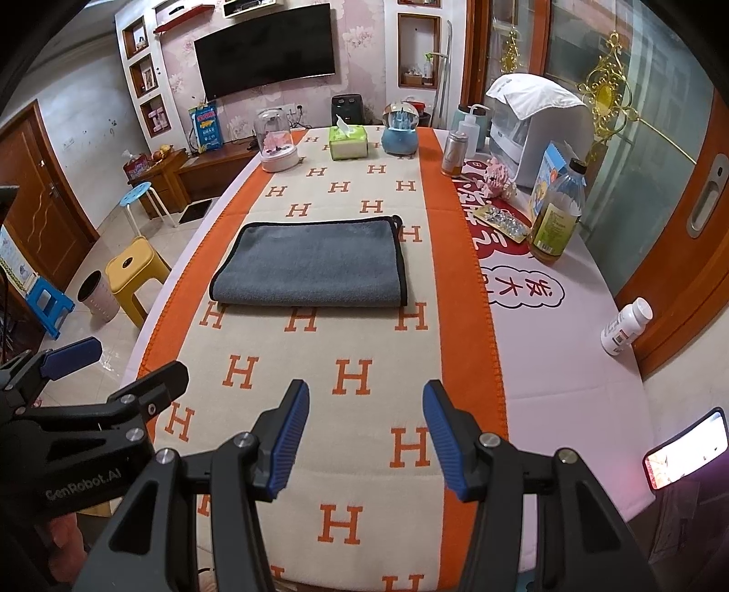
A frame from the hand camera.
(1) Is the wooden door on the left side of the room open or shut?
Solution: The wooden door on the left is shut.
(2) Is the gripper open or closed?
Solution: The gripper is open, with a wide gap between its two fingers.
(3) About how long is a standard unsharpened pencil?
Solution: A standard unsharpened pencil is about 19 centimetres long.
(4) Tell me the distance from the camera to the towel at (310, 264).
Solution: Looks like 425mm.
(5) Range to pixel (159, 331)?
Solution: Pixel (159, 331) sits about 376mm away.
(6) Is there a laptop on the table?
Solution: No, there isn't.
